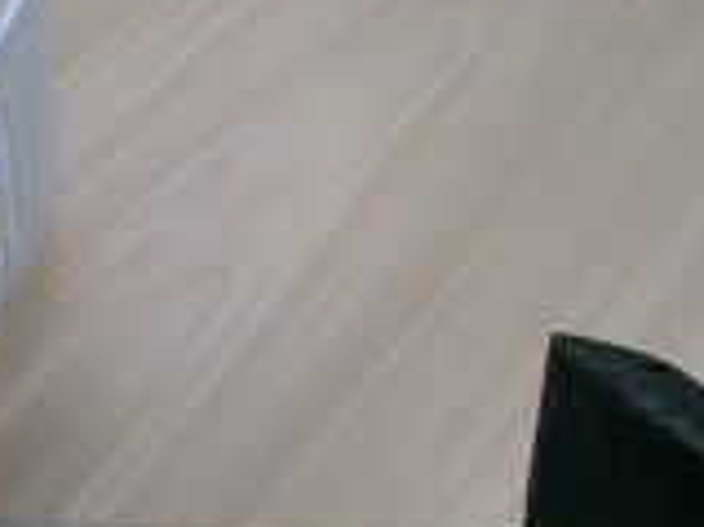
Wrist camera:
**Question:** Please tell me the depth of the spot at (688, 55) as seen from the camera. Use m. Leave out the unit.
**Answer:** 0.341

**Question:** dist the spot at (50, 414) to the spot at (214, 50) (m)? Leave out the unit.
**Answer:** 0.130

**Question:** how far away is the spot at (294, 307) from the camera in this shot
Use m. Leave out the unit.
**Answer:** 0.266

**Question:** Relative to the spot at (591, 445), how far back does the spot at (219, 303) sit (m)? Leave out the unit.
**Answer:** 0.164

